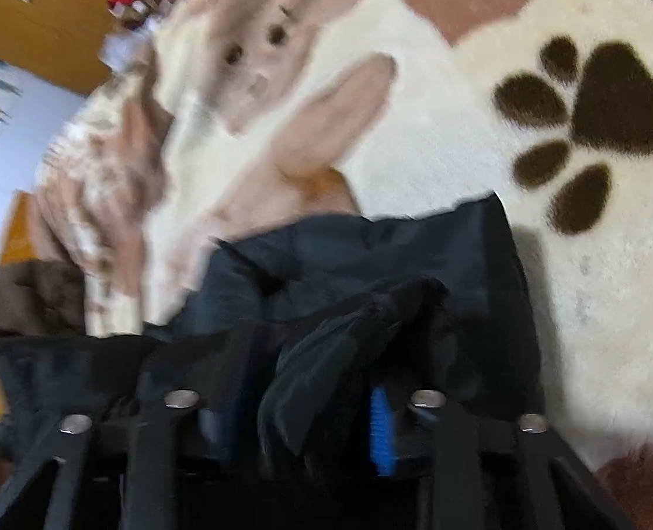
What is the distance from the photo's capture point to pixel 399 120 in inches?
9.42

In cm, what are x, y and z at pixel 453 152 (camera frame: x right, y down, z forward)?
(8.1, -6.9, 20.7)

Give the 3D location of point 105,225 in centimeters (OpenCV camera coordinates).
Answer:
(-44.7, -7.5, 62.5)

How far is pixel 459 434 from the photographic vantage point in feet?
0.222

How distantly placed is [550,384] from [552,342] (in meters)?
0.022

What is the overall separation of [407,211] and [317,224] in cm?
5.9

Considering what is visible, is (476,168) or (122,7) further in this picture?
(122,7)

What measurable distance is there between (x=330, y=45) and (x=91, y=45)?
2216 millimetres

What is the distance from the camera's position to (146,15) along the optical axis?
56.64 inches

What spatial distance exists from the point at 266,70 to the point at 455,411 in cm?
46.5

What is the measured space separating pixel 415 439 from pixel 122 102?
75.9cm

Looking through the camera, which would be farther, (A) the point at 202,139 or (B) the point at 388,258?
(A) the point at 202,139

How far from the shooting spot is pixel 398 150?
236 millimetres

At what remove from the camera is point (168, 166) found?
50.7cm

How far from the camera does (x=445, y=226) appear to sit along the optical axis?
0.166 meters

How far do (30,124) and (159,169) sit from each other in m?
1.883

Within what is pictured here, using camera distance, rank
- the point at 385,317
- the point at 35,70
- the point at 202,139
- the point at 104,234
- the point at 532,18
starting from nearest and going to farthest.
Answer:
the point at 385,317, the point at 532,18, the point at 202,139, the point at 104,234, the point at 35,70

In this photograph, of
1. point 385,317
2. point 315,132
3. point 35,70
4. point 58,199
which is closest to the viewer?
point 385,317

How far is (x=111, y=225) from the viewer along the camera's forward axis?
626 millimetres

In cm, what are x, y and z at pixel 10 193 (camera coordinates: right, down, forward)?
(-163.0, -33.9, 129.2)

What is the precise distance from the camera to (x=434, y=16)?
22.7 centimetres

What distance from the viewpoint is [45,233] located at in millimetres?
818

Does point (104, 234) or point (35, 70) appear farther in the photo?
point (35, 70)
